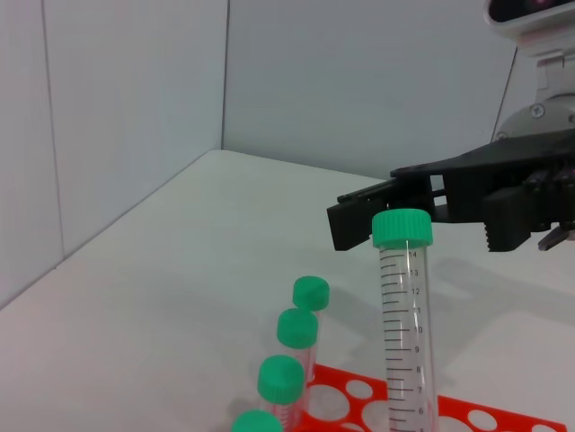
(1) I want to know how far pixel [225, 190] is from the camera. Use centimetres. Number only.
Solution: 70.8
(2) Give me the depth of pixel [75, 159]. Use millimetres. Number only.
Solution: 502
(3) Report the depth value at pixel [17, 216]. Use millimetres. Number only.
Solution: 445
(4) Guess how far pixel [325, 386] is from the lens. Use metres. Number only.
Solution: 0.337
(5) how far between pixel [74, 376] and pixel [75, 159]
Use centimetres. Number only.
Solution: 20.3
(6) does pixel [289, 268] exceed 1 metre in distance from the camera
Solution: No
